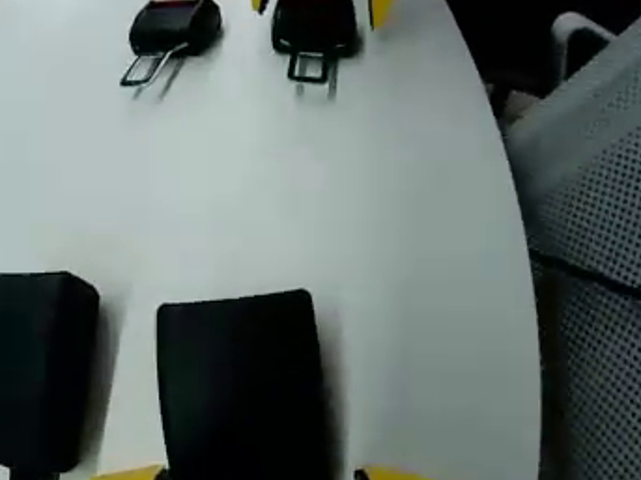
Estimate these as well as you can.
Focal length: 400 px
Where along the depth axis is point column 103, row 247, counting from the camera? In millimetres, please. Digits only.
157
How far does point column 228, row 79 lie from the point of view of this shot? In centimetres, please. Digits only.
21.0
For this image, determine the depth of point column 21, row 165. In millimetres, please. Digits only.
178
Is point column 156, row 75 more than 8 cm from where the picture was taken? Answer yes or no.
Yes.
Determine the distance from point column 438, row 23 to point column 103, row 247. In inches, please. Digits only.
10.5
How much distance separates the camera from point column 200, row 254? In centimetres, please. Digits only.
15.7
